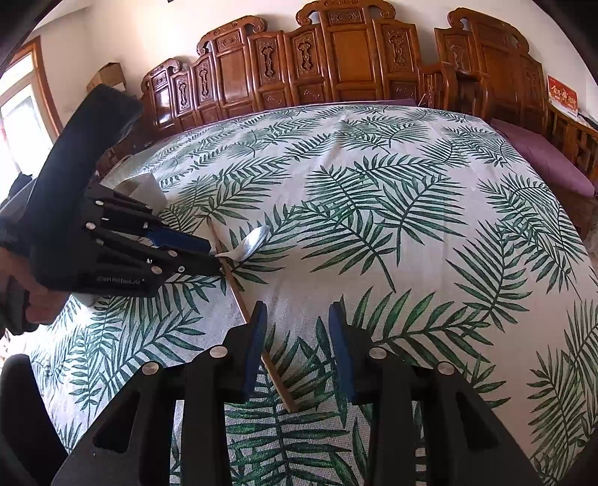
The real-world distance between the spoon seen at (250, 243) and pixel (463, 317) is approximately 6.7 in.
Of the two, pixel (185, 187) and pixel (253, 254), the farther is pixel (185, 187).
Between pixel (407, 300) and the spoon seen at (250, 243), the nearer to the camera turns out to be pixel (407, 300).
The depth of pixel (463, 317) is 4.6 in.
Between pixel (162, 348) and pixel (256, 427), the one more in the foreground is pixel (256, 427).
